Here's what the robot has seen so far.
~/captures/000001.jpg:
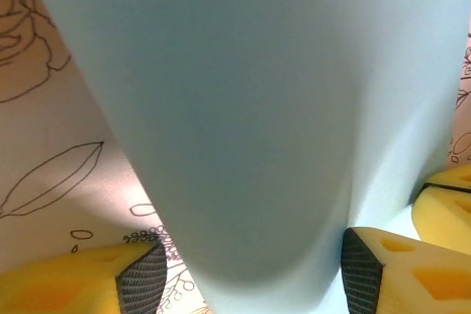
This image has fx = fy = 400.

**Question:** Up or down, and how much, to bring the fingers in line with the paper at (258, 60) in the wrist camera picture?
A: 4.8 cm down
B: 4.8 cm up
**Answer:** B

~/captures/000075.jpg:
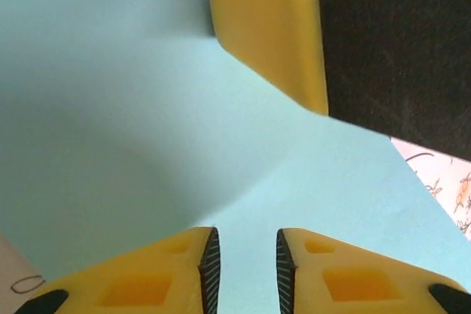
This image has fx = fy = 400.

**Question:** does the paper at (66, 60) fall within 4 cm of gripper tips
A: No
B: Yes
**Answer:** A

